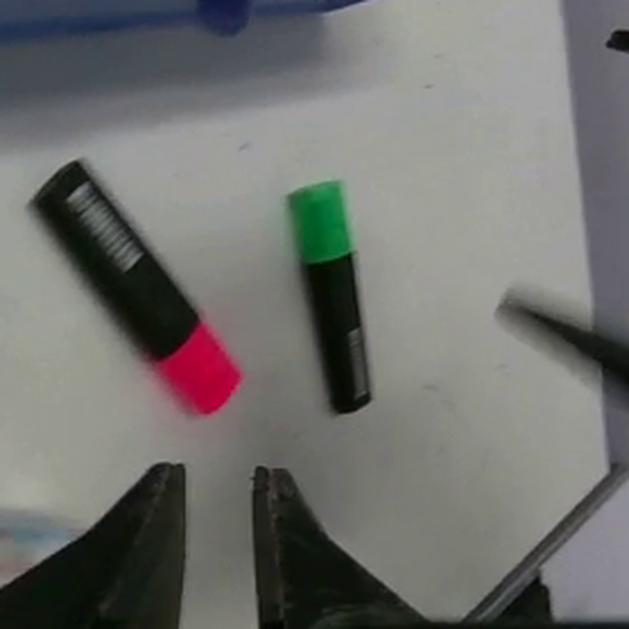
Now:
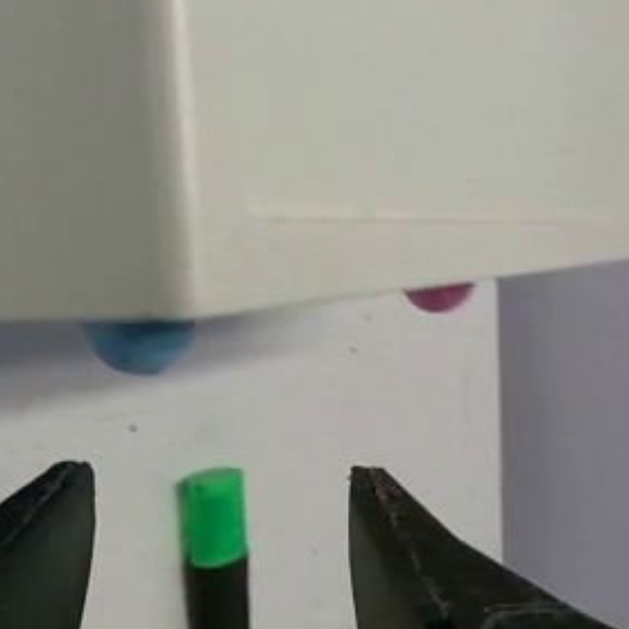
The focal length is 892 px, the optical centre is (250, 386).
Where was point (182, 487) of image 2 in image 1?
[291, 198]
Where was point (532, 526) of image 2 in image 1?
[618, 264]
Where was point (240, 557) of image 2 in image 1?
[346, 254]
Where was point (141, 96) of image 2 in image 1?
out of view
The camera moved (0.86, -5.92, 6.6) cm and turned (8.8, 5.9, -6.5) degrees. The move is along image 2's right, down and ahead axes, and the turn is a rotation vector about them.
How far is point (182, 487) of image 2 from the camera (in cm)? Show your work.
Match in image 1: (291, 198)
Lens distortion: small
With the camera's turn undone = (291, 198) rotated by (-8.8, -5.9, 6.5) degrees = (212, 338)
Shift in y = 338 - 487 = -149 px
Pixels from centre = 338 - 386 = -48 px
Depth = (focal length * move down - pixels from centre * move ahead) / shift = (892 * (-5.92) - (-48) * 6.6) / (-149) = (-5280.64 - (-316.8)) / (-149) = -4963.84 / (-149) = 33.3 cm
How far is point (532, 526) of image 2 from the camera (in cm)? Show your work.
Match in image 1: (618, 264)
Lens distortion: small
With the camera's turn undone = (618, 264) rotated by (-8.8, -5.9, 6.5) degrees = (516, 439)
Shift in y = 439 - 526 = -87 px
Pixels from centre = 439 - 386 = 53 px
Depth = (focal length * move down - pixels from centre * move ahead) / shift = (892 * (-5.92) - 53 * 6.6) / (-87) = (-5280.64 - 349.8) / (-87) = -5630.44 / (-87) = 64.7 cm
